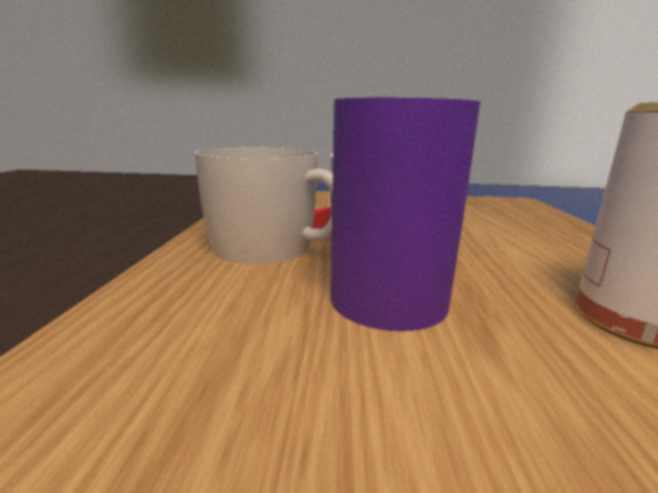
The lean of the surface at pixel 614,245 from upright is 0°.
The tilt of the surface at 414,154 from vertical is 0°.
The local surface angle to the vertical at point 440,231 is 1°.
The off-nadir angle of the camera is 71°.
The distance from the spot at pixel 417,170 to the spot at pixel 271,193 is 0.13 m.
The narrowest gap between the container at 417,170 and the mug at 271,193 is 0.03 m.
